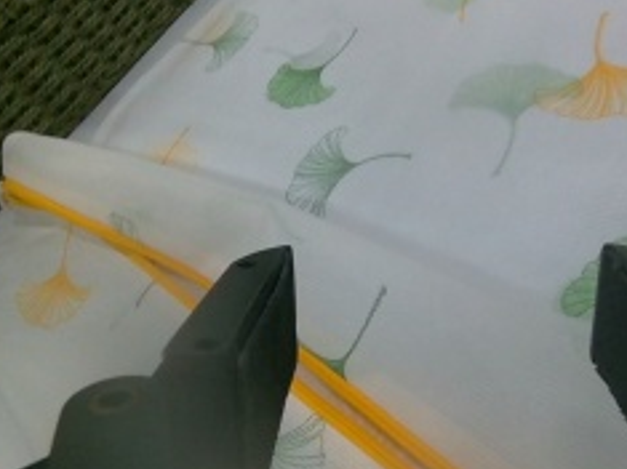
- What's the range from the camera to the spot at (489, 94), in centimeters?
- approx. 24.4 centimeters
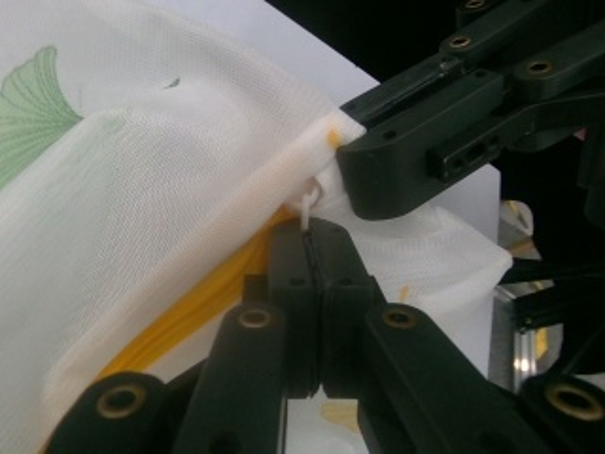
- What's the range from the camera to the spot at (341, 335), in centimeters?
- approx. 8.0 centimeters
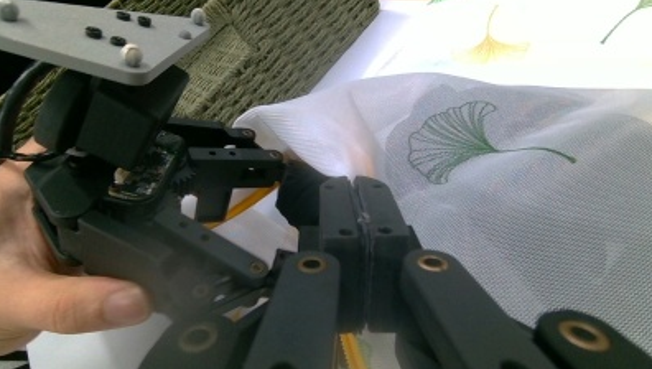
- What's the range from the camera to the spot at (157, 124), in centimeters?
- approx. 12.1 centimeters
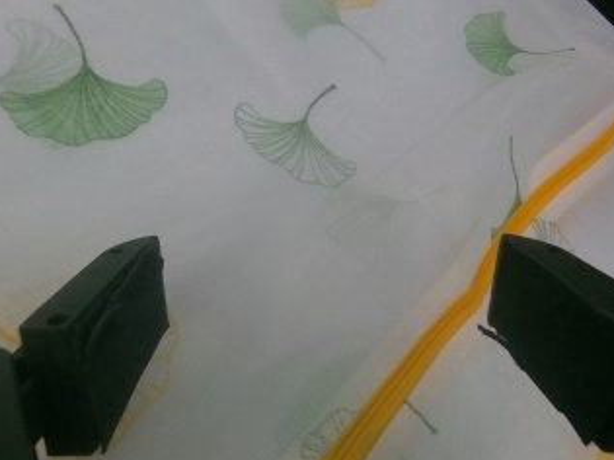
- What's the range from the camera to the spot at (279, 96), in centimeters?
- approx. 18.6 centimeters
